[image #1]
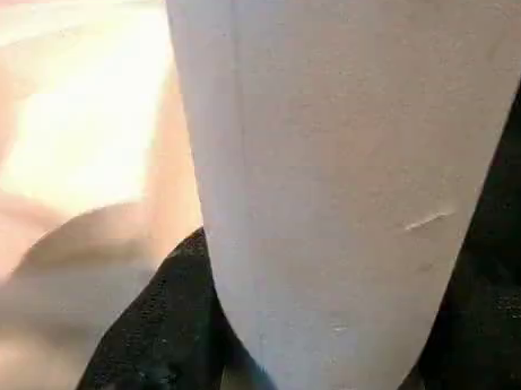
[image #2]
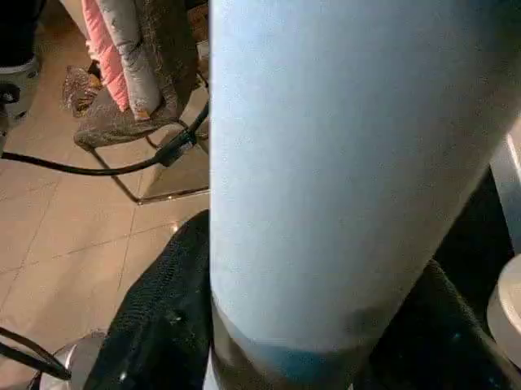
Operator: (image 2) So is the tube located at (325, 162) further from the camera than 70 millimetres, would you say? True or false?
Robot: False.
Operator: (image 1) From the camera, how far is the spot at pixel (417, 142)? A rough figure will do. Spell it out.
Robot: Fifty-one millimetres.
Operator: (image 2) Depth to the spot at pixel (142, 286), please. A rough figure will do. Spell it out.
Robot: Seventy-two millimetres.
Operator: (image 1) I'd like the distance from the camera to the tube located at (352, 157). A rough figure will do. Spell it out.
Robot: Fifty-two millimetres.
